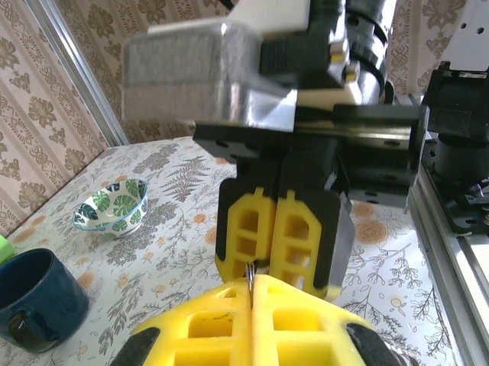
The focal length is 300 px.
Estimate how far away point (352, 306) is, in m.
0.294
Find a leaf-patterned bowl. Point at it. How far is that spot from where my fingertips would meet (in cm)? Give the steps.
Where the fingertips would meet: at (252, 292), depth ≈ 9.4 cm
Leaf-patterned bowl: at (112, 213), depth ≈ 51.4 cm
Forward = object depth − fingertip depth = 51.4 − 9.4 = 42.0 cm
Right of the fingertips ≈ -23.5 cm
Down from the fingertips ≈ 1.7 cm
Total distance = √(forward² + right² + down²) = √(42.0² + (-23.5)² + 1.7²) = 48.2 cm
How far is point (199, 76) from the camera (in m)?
0.069
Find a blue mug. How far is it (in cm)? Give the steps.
Pixel: (43, 300)
Edge pixels: (44, 248), (44, 350)
Size in the image = 350 − 248 = 102 px
Physical size ≈ 11.1 cm
Distance = focal length × physical size / size in the image = 300 × 11.1 / 102 = 32.6 cm
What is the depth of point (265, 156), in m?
0.136
